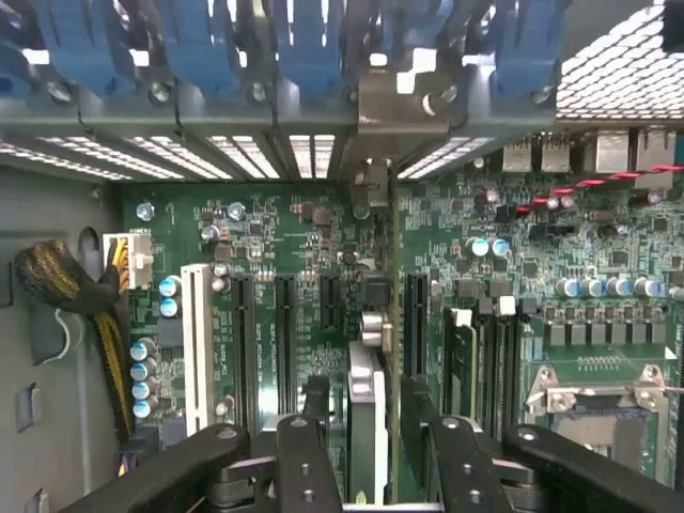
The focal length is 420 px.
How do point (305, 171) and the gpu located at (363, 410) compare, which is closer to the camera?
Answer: The gpu located at (363, 410).
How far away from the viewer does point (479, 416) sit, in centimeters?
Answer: 20.8 centimeters.
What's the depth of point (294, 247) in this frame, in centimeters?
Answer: 19.9 centimeters.
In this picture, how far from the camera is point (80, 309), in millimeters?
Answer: 135 millimeters.
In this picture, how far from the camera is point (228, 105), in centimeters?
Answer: 8.8 centimeters.
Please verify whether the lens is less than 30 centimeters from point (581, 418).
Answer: Yes.
